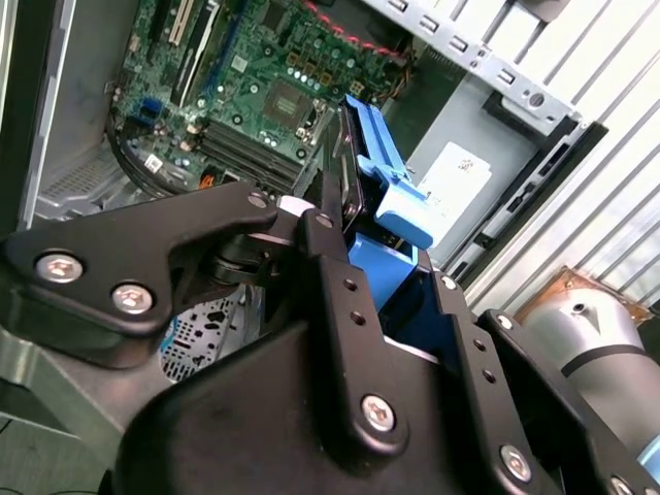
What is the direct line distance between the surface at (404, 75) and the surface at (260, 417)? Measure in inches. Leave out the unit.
15.6
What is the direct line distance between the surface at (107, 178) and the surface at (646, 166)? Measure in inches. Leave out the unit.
22.9
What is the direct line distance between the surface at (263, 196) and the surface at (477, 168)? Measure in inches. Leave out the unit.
9.1
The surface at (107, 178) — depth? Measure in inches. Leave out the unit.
15.9
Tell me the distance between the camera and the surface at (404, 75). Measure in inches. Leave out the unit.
15.6
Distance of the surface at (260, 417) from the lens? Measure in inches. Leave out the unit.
2.4
